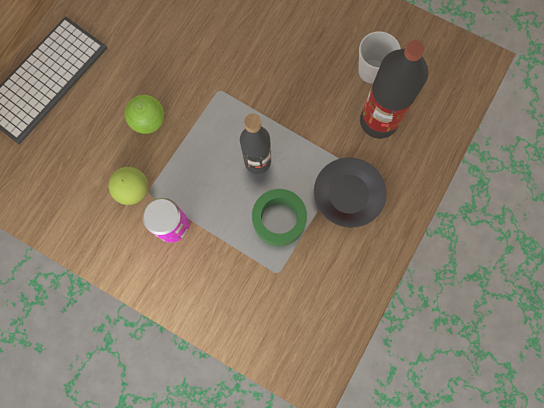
more remote of point (137, 64) and the bottle at (256, 145): Point (137, 64)
depth reading for the plate at (349, 192): 110.4cm
the keyboard at (45, 77) depth (from camera): 116.2cm
straight-line distance the plate at (349, 192) to the bottle at (256, 145): 26.0cm
point (201, 13) depth estimate: 121.4cm
point (377, 196) distance to camera: 109.3cm
